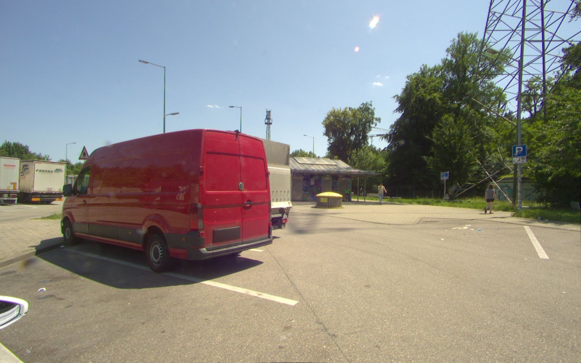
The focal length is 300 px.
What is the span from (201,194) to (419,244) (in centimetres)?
609

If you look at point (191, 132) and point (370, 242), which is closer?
point (191, 132)

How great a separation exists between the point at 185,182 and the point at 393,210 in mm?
17253

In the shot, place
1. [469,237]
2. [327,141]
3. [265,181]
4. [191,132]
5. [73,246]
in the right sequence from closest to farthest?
[191,132] < [265,181] < [73,246] < [469,237] < [327,141]

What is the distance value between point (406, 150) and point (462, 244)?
44638 mm

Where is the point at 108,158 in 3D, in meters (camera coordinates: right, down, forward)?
(-4.22, -0.63, 6.88)

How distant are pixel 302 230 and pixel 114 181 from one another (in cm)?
632

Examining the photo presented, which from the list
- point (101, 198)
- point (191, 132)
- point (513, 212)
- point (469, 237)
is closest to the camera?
point (191, 132)

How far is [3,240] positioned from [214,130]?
287 inches

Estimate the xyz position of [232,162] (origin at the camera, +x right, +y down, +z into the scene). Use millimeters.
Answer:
(-1063, -427, 5388)

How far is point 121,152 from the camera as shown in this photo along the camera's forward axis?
6554 mm

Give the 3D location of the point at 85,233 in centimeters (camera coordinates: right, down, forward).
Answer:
(-518, 111, 747)

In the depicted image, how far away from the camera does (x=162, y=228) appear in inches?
209

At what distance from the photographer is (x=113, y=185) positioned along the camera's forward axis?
658 cm

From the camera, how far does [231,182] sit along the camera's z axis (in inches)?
211

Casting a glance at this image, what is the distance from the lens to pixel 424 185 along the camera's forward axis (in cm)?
4818

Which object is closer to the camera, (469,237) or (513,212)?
(469,237)

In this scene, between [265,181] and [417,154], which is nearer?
[265,181]

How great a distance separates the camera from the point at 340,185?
99.5 feet

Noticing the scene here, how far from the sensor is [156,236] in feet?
17.9

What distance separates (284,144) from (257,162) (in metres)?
3.51

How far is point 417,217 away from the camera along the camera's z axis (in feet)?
51.8

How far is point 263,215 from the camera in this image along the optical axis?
19.8 ft
